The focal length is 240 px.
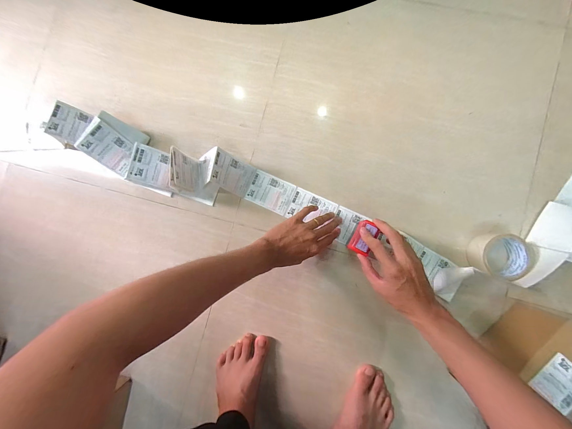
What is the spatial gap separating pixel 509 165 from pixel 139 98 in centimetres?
85.9

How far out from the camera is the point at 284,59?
57.0 centimetres

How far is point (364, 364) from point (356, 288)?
16.5 cm

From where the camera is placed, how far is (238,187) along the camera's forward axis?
54.6 centimetres

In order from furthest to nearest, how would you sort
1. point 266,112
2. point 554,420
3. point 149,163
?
1. point 266,112
2. point 149,163
3. point 554,420

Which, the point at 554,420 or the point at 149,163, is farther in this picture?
the point at 149,163

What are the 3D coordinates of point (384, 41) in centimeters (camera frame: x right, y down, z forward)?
(22.7, -40.0, 55.8)

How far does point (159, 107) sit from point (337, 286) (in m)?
0.594

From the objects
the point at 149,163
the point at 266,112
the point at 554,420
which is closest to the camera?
the point at 554,420

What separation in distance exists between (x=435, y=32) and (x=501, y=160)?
0.328m

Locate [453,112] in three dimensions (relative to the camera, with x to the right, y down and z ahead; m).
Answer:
(0.374, -0.228, 0.538)

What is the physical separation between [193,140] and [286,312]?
452mm

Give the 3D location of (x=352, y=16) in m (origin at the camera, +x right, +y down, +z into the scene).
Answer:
(0.156, -0.466, 0.566)

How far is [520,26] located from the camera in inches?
21.04

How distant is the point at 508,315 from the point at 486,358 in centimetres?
25.0

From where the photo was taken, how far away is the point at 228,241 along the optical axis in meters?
0.554

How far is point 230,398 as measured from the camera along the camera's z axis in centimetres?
49.1

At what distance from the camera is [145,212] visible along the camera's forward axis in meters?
0.571

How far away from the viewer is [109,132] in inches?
20.47

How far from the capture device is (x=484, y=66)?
542 millimetres

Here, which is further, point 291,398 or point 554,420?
point 291,398

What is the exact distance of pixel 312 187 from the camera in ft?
1.831

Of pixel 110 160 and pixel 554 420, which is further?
pixel 110 160
